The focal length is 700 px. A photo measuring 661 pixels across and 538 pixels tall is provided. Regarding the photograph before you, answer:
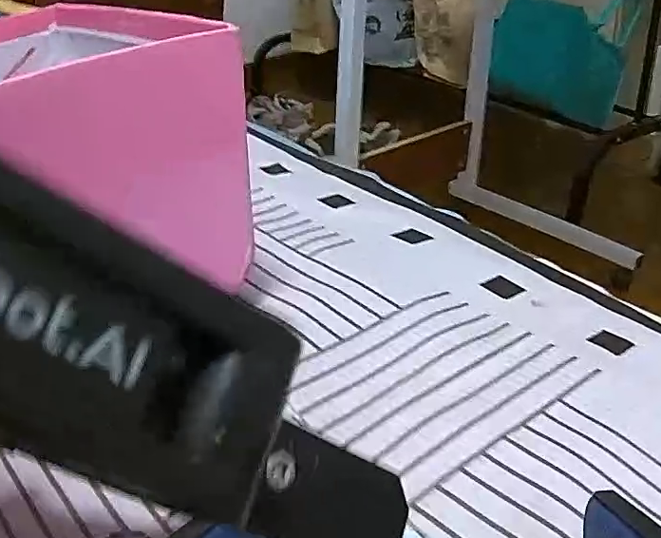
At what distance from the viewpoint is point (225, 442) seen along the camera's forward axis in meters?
0.07

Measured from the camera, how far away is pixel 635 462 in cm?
21.0

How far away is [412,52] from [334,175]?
4.090 ft

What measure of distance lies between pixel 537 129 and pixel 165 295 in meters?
1.38

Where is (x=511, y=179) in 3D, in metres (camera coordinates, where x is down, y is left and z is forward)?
(-0.180, -0.350, 1.350)

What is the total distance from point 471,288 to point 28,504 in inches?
7.94

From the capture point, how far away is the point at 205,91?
0.24 meters

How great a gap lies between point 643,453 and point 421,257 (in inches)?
5.82

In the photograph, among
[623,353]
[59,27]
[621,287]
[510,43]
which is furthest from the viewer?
[510,43]

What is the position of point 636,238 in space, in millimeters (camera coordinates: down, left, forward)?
(-68, -576, 1254)

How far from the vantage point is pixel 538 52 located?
4.105 feet

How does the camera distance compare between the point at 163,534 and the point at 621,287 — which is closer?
the point at 163,534

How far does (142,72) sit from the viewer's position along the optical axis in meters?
0.22

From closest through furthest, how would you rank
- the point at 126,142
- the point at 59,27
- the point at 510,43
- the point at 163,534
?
1. the point at 163,534
2. the point at 126,142
3. the point at 59,27
4. the point at 510,43

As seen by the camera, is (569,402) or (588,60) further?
(588,60)

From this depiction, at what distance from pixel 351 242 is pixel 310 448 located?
241 millimetres

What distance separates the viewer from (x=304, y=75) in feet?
6.01

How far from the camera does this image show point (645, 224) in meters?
1.30

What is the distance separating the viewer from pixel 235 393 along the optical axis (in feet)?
0.23

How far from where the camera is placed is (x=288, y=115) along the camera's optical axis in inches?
62.34

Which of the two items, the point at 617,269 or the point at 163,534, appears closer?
the point at 163,534

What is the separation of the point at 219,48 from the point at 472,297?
14.9 centimetres

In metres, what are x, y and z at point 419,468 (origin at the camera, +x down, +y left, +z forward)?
(0.061, -0.027, 0.212)
